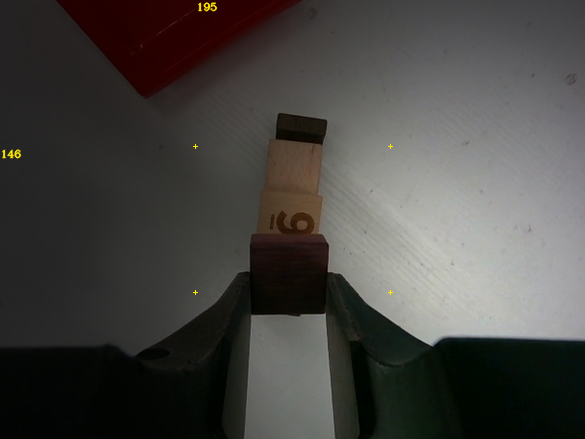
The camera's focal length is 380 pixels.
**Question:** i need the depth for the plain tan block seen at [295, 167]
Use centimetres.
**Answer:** 20.8 centimetres

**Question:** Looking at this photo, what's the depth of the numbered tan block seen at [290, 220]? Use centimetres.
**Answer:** 18.4 centimetres

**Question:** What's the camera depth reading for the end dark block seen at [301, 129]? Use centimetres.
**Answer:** 22.0 centimetres

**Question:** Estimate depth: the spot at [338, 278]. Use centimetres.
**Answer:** 13.3 centimetres

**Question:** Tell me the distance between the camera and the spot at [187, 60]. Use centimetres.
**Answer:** 22.0 centimetres

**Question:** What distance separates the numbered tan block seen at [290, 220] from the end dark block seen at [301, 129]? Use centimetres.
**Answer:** 6.4 centimetres

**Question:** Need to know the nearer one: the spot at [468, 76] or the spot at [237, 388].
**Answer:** the spot at [237, 388]

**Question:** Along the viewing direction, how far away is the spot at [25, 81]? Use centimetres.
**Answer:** 23.1 centimetres

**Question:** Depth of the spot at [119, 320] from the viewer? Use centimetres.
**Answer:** 24.5 centimetres

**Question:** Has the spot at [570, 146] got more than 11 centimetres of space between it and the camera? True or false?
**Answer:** true

